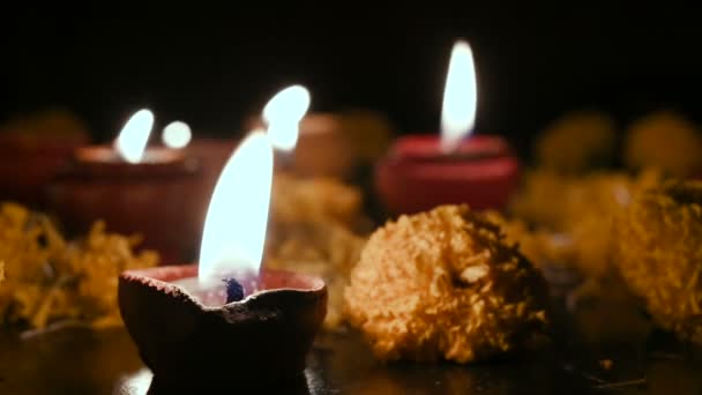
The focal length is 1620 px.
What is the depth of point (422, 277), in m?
0.476
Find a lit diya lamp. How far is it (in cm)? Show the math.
Location: (225, 293)
Endpoints: (200, 386), (267, 136)
Apparent size = sqrt((267 - 200)**2 + (386 - 136)**2) = 259 px
Real size ~ 7.1 cm
Distance = focal length * real size / apparent size = 1620 * 7.1 / 259 = 44.4 cm
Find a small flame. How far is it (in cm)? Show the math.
Location: (238, 213)
Endpoints: (219, 282), (260, 131)
Apparent size = sqrt((260 - 219)**2 + (282 - 131)**2) = 156 px
Real size ~ 4.6 cm
Distance = focal length * real size / apparent size = 1620 * 4.6 / 156 = 47.8 cm
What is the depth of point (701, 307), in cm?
49.2
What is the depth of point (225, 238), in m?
0.475
